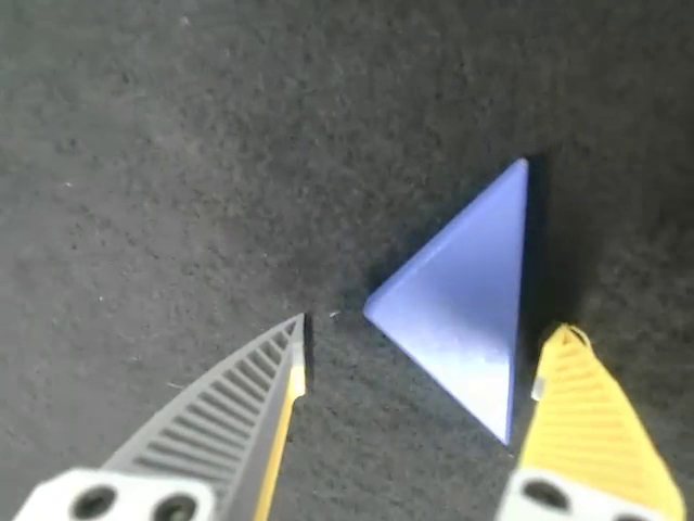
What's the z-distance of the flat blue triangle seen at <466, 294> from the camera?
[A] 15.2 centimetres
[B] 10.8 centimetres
B
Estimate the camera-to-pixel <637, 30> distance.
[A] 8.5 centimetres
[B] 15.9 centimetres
A
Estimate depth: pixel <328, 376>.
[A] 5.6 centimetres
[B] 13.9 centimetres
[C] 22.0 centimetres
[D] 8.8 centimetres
B
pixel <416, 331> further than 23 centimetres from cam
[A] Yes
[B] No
B
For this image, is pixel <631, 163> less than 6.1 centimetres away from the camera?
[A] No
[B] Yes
A
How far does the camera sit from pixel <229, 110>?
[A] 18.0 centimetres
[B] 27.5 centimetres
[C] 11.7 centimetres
C
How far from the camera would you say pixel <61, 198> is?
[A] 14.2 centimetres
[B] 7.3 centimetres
A
